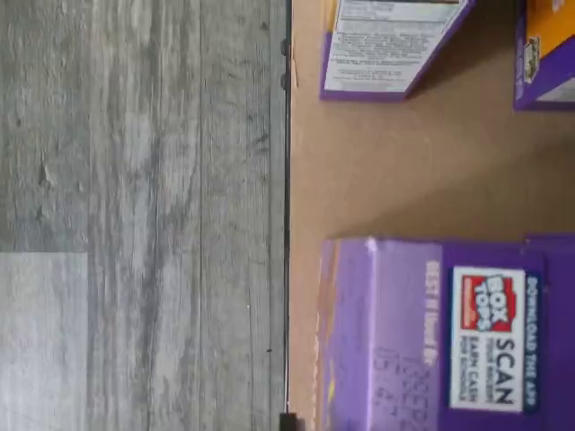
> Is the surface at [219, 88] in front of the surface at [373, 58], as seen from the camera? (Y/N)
N.
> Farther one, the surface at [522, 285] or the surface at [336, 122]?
The surface at [336, 122].
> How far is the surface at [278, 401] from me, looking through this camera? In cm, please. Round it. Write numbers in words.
Thirty-seven centimetres.
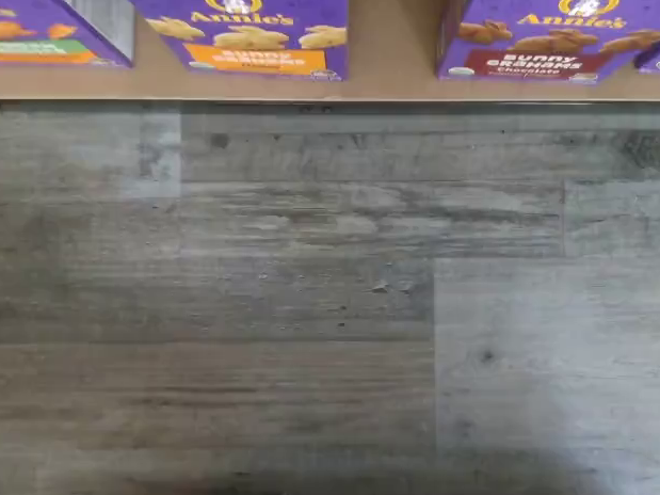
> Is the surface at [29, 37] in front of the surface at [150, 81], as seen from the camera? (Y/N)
Y.
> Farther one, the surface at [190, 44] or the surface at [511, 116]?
The surface at [511, 116].
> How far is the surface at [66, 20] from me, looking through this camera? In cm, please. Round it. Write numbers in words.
Forty-five centimetres.
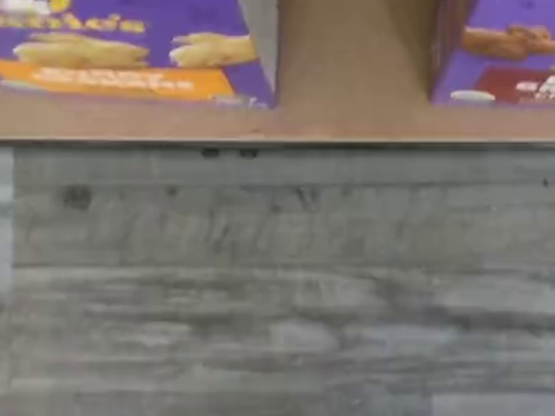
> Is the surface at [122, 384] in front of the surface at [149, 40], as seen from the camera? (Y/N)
N.
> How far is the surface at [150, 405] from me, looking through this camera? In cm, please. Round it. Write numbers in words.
Forty-nine centimetres.
